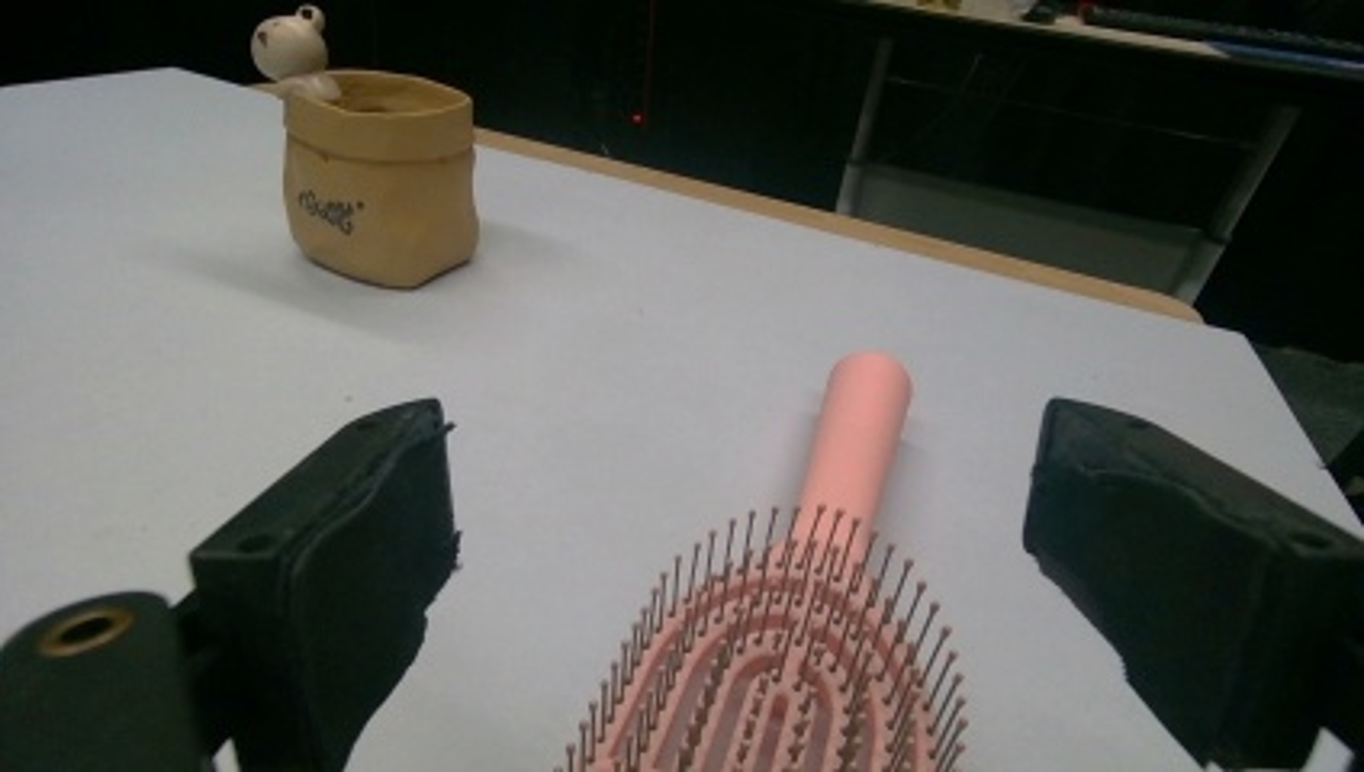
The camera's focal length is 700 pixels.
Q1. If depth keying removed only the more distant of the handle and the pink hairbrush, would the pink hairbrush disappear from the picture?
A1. no

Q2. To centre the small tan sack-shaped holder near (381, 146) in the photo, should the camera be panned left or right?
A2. left

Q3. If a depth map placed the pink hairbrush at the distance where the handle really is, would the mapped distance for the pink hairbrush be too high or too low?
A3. too high

